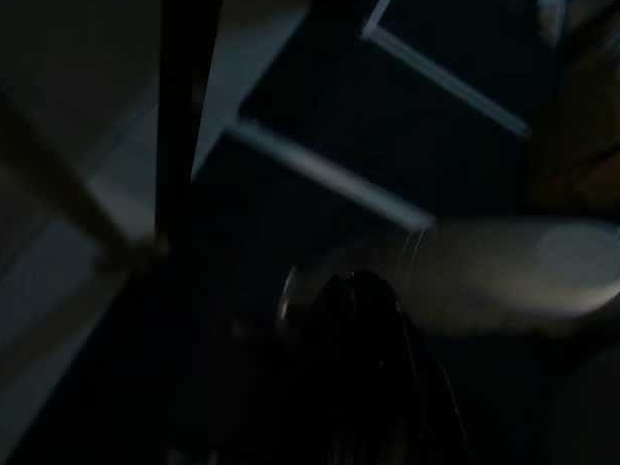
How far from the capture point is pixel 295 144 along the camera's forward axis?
1.053 meters

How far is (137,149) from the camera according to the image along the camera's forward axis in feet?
2.959

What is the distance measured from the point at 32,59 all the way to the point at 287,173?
61.6 cm

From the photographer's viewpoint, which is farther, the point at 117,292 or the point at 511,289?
the point at 117,292

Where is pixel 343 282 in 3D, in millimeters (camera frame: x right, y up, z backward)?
(8, -12, -97)

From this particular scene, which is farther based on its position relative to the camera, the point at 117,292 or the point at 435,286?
the point at 117,292

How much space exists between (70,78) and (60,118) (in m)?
0.114

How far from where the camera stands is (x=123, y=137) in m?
0.900

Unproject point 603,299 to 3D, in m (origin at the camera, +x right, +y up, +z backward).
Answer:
(0.181, -0.041, -0.251)

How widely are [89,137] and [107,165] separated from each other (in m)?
0.075

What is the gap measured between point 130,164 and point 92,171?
0.077 metres

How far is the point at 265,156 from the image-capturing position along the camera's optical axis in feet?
3.403

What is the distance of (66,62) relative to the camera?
919 mm

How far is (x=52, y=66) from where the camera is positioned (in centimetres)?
90.1

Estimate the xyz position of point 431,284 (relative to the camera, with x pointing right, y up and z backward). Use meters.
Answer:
(0.090, -0.038, -0.305)

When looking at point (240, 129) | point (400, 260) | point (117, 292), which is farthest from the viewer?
point (240, 129)

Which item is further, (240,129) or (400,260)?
(240,129)

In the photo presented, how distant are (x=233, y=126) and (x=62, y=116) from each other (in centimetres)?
36.6

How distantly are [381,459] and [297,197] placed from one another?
95.9 cm

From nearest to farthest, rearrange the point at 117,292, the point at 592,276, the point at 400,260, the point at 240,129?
the point at 592,276, the point at 400,260, the point at 117,292, the point at 240,129

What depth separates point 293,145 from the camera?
41.27 inches

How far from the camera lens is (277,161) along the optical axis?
1.036 meters

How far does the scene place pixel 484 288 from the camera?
290mm
